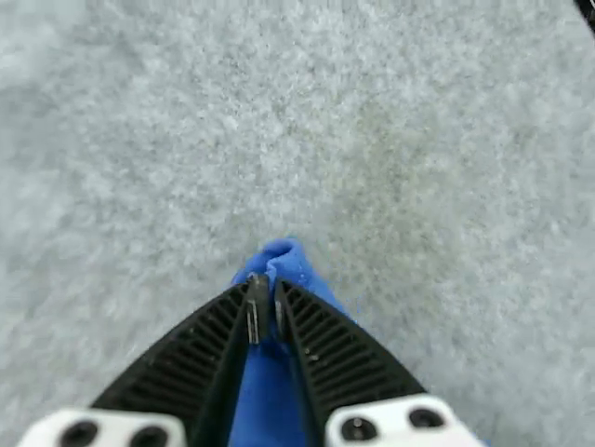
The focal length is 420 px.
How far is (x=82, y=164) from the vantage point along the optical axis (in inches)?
6.29

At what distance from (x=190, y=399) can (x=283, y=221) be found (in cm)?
11.1

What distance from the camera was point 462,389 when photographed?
0.662 ft

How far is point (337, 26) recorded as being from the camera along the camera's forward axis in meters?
0.190

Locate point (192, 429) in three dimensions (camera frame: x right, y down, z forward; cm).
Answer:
(-1.7, 3.8, 7.6)

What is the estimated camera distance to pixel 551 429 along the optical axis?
0.210 m

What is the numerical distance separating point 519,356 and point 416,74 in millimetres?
146

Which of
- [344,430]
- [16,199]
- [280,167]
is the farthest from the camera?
[280,167]

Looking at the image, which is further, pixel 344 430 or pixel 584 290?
pixel 584 290

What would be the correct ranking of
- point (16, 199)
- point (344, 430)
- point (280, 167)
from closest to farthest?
point (344, 430) < point (16, 199) < point (280, 167)

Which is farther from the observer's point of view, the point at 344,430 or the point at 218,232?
the point at 218,232

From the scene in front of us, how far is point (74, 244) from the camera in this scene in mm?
160

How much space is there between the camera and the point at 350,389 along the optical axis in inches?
3.33

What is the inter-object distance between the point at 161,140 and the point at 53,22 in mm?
55

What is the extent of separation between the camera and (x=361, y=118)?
7.64 inches

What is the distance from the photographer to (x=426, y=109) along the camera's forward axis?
0.202m

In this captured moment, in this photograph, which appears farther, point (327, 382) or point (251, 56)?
point (251, 56)

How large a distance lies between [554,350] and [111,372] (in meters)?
0.211

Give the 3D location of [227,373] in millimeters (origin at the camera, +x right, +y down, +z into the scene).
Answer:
(-13, 35, 94)

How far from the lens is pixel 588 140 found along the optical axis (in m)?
0.221

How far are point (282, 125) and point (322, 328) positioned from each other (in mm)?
105

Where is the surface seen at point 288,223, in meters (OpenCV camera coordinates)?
(0.001, 0.003, 0.187)

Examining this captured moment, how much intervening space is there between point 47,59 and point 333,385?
0.486 feet
